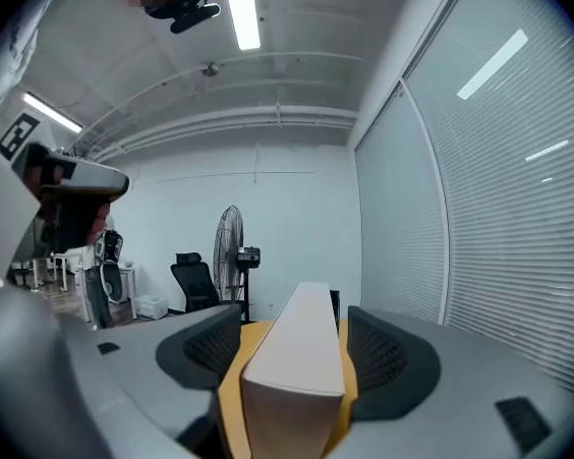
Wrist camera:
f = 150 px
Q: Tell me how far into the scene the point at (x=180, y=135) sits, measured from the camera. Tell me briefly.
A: The depth is 1.91 metres.
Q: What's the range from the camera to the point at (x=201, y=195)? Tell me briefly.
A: Depth: 2.21 metres.
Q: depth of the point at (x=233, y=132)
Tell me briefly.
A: It's 2.29 metres away.
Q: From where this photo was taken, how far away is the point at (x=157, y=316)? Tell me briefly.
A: Estimated at 1.69 metres.
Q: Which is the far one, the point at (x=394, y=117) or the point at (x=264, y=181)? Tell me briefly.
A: The point at (x=264, y=181) is the more distant one.
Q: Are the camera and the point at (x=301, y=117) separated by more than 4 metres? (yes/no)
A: no
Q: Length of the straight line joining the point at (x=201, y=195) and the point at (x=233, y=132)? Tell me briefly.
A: 1.21 metres
